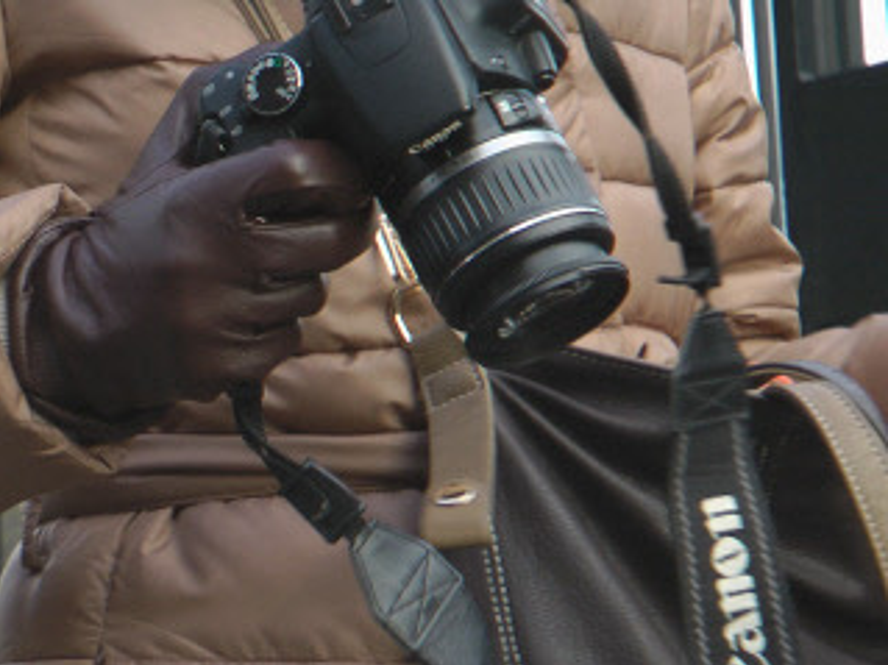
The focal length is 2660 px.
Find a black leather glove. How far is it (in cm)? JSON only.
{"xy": [182, 276], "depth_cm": 89.4}
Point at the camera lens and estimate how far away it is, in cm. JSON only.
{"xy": [513, 246], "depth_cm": 89.1}
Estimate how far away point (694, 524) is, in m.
0.935
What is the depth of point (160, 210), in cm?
90.4
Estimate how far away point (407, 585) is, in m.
0.926
